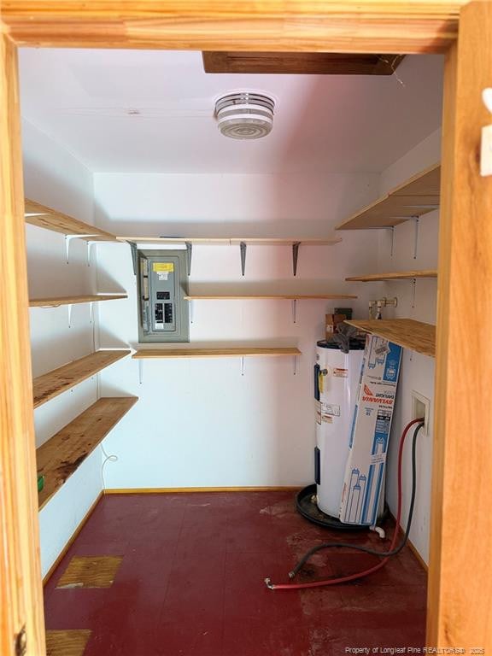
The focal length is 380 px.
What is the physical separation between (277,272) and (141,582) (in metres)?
2.26

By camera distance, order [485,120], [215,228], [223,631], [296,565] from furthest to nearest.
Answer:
[215,228] > [296,565] > [223,631] > [485,120]

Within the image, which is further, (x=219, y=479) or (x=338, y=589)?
(x=219, y=479)

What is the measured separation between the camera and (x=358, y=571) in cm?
230

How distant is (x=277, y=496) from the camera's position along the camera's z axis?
3115 millimetres

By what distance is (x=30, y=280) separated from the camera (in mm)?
2059

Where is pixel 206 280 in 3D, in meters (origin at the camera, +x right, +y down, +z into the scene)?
(-0.32, -0.38, 3.05)

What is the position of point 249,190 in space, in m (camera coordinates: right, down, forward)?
(0.03, -1.08, 3.01)

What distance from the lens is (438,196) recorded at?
1.91m

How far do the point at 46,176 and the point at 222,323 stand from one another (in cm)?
155

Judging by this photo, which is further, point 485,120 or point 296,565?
point 296,565

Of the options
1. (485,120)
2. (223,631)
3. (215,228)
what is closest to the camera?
(485,120)

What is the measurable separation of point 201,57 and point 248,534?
2.73 m

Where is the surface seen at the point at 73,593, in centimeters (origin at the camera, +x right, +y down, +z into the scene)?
(-97, 149, 216)

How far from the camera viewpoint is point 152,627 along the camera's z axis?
1.94 metres

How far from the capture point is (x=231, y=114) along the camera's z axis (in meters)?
1.85

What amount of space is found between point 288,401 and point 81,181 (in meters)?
2.29

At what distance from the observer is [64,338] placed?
2488 millimetres

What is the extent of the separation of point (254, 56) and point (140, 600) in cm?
266

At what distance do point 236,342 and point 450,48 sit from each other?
2.53m

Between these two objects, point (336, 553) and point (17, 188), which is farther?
point (336, 553)

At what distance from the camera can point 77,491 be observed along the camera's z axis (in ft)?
8.84

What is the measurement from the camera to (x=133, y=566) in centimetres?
235
